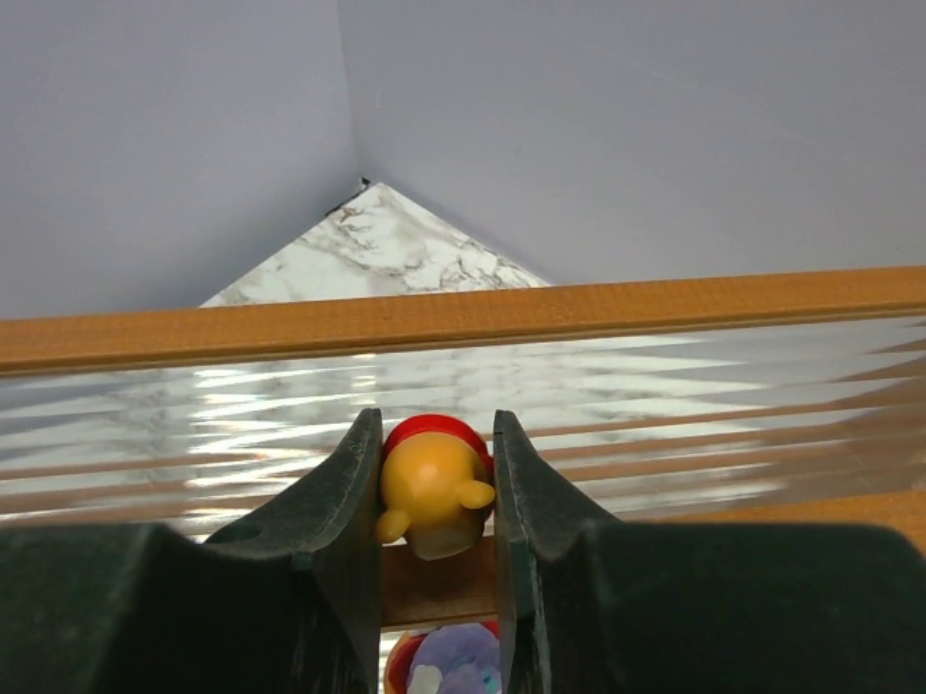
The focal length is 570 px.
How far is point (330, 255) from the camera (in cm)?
59.8
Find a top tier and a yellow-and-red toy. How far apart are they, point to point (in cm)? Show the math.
Top tier: pixel (606, 382), depth ~ 18.7 cm
Yellow-and-red toy: pixel (431, 483), depth ~ 11.0 cm
Offset across the image ~ 5.5 cm
Depth offset = 18.7 - 11.0 = 7.7 cm
Straight-line distance = sqrt(offset across the image**2 + depth offset**2) = sqrt(5.5**2 + 7.7**2) = 9.5 cm
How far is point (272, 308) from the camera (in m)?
0.190
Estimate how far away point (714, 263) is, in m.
0.455
